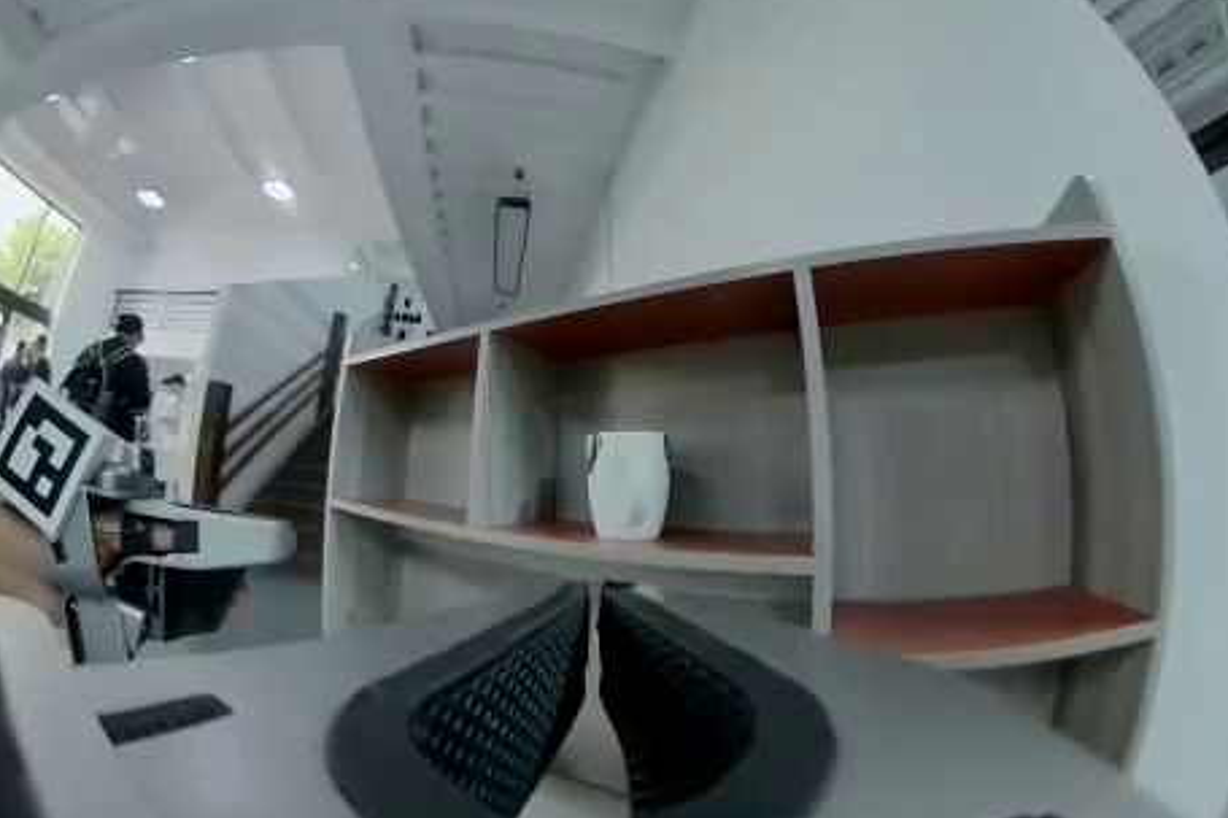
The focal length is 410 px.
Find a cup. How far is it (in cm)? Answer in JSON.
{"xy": [624, 481], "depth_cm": 34.2}
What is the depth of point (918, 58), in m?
0.425
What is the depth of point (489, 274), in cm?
341.8
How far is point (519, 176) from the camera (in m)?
2.351
